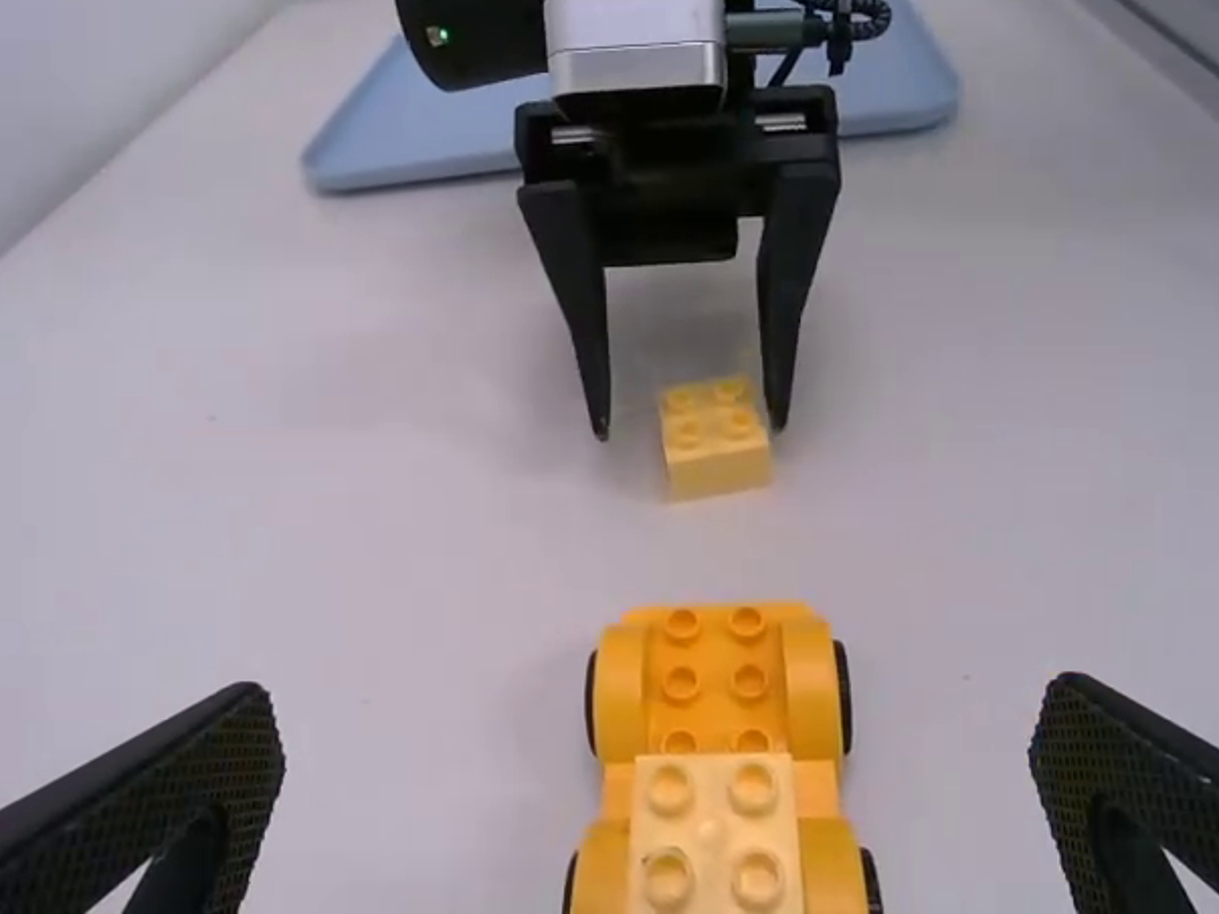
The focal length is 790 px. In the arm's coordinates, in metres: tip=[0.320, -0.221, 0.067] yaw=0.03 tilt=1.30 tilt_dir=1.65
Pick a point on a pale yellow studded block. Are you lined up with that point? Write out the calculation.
Pale yellow studded block: at (714, 824)
Where the gripper would land, going straight down: (725, 903)
Error right in the picture ≈ -0.002 m
Error up in the picture ≈ 0.013 m
Picture right, in the arm's axes = (cos(yaw), sin(yaw)) = (cos(0.03), sin(0.03)) = (1.000, 0.030)
Picture up, in the arm's axes = (-sin(yaw), cos(yaw)) = (-0.030, 1.000)
Move = error right × picture right + error up × picture up = -0.002 × (1.000, 0.030) + 0.013 × (-0.030, 1.000) = (-0.002, 0.013) m
Goal = tip + move = (0.320, -0.221) + (-0.002, 0.013) = (0.318, -0.208) m
Length of the move = √((-0.002)² + 0.013²) = 0.013 m
Lined up (within 0.02 m)? 0.013 < 0.02, so yes
